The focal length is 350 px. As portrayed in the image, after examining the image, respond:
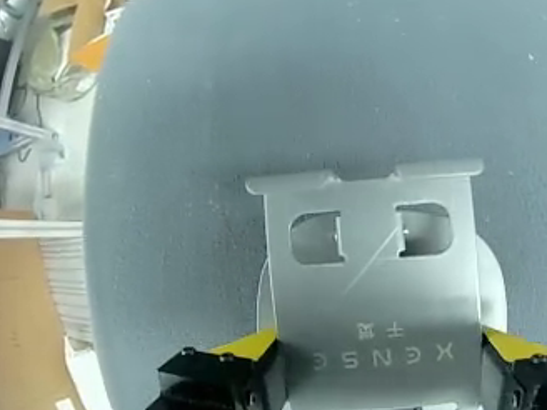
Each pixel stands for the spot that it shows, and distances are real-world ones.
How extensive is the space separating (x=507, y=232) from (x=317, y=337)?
9.5 centimetres

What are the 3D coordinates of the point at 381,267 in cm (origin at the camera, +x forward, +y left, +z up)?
(9.7, -3.1, -1.8)

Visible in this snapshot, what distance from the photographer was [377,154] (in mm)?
146

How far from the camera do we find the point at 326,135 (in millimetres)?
154

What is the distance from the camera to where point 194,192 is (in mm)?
171

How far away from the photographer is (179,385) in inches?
3.10

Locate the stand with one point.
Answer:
[371, 270]

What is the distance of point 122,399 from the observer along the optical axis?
0.612 feet

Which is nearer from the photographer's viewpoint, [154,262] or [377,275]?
[377,275]

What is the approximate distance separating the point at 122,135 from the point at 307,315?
151mm

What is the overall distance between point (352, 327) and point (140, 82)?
0.573ft

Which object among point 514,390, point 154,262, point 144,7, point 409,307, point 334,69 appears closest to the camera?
point 514,390

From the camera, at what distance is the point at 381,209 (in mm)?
97

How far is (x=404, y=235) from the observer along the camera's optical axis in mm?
98

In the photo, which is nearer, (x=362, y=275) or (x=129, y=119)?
(x=362, y=275)

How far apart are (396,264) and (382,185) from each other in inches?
0.92

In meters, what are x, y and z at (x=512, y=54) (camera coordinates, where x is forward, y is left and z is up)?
(0.129, -0.109, 0.076)

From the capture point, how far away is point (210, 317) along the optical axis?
0.545ft
